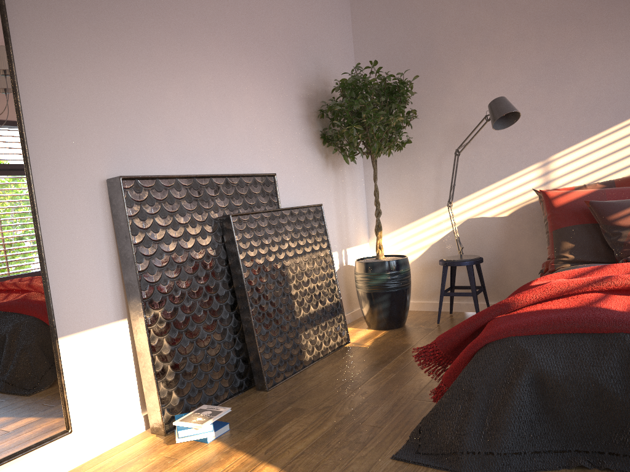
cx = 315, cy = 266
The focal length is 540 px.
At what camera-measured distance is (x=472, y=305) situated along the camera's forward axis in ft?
14.8

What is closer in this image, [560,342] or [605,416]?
[605,416]

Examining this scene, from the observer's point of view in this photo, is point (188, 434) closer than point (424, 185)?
Yes

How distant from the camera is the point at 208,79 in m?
3.14

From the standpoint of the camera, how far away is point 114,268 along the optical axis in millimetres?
2563

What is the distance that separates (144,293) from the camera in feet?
8.44

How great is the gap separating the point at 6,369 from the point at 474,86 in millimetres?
3713

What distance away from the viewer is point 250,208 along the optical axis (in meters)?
3.30

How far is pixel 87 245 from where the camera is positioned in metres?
2.44

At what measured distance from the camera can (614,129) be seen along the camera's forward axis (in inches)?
150

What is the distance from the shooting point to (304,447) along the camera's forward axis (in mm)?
2352

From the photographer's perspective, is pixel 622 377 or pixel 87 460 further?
pixel 87 460

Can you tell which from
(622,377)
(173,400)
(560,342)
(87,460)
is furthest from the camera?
(173,400)

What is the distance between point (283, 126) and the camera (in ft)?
12.4

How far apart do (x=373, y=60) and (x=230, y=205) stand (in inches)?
89.6

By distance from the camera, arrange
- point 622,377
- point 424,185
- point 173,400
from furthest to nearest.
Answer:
point 424,185 > point 173,400 > point 622,377

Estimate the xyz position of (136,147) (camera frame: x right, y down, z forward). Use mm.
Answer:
(-881, -586, 2686)

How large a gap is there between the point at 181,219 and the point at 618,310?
203 cm

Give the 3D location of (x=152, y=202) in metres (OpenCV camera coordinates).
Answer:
(-0.79, -0.31, 2.66)

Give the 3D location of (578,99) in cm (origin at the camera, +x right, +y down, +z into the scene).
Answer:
(189, -120, 390)

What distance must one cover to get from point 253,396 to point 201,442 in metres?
0.57

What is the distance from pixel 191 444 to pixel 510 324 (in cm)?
150

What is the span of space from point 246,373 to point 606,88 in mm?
3136
